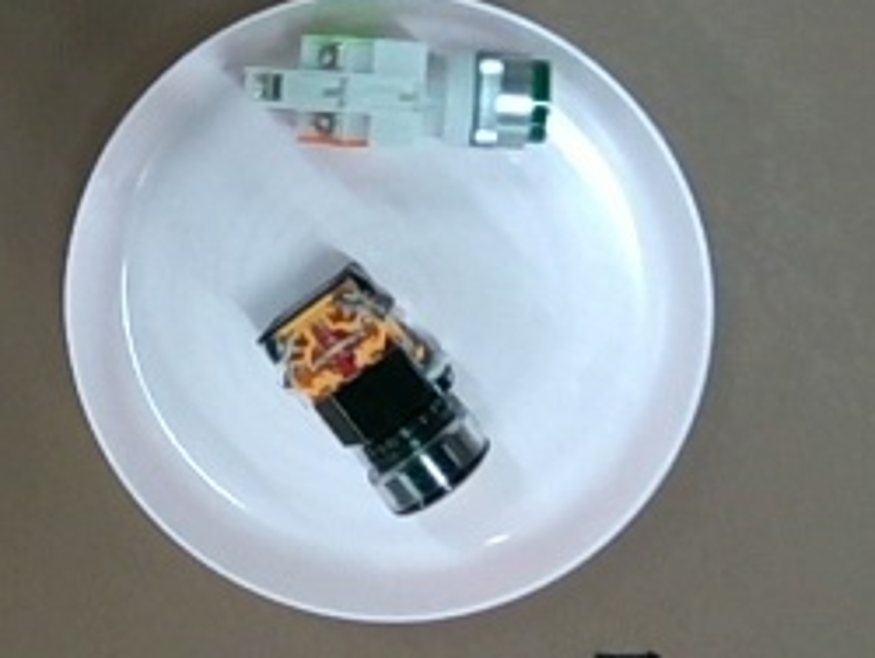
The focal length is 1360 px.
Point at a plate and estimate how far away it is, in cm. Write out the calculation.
Position in the image: (547, 260)
Opposite edges: (161, 77), (613, 529)
Span in the image = √((613 - 161)² + (529 - 77)²) = 639 px
Real span ≈ 18.4 cm
Depth = focal length · real span / span in the image = 1360 · 18.4 / 639 = 39.2 cm
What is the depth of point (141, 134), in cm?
39.3
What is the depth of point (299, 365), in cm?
38.0
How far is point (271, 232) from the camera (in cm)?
40.3
